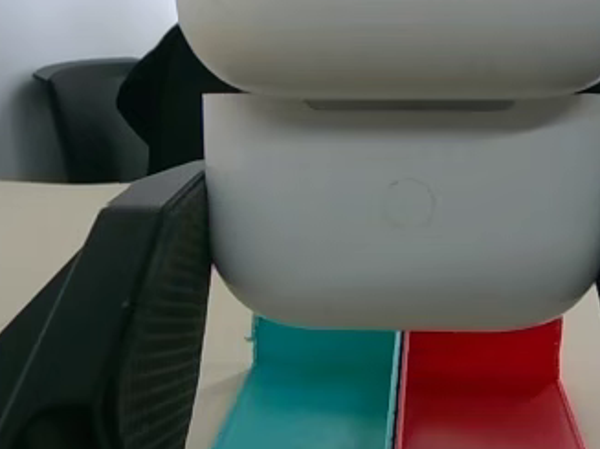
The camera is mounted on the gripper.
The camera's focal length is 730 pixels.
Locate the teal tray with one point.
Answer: x=301, y=435
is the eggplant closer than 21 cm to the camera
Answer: I don't see any eggplant in this image.
